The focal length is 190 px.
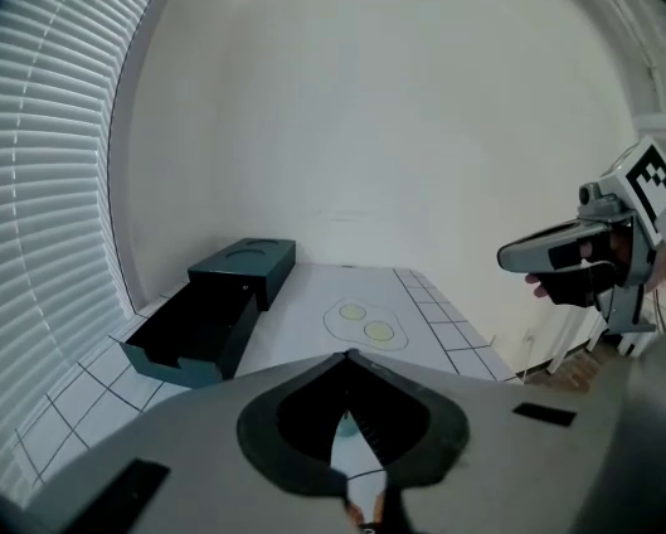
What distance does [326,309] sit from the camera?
0.328 meters

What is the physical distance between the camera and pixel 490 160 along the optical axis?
0.416 meters

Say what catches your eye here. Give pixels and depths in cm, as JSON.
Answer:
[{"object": "egg drawing", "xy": [364, 321], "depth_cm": 29.9}, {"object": "box", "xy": [208, 314], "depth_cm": 28.5}]

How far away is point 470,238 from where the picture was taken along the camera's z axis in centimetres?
49.4

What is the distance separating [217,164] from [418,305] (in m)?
0.598

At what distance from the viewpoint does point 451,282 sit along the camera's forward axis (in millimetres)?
539

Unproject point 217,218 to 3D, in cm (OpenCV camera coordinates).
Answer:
(-32.3, -13.4, 47.7)

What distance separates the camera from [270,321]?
0.284 meters

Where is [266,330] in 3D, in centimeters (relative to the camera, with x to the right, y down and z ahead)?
(-9.8, 9.3, 26.3)

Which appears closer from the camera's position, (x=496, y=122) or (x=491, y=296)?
(x=496, y=122)

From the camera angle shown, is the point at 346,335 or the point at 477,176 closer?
the point at 346,335

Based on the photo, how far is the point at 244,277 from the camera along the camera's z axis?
0.930 ft

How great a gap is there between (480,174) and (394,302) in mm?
464

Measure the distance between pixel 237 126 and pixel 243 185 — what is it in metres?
0.161

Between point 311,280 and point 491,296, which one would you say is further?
point 491,296

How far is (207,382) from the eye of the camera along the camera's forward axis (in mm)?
152

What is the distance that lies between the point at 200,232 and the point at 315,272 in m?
0.318

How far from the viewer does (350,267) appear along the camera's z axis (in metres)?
0.516
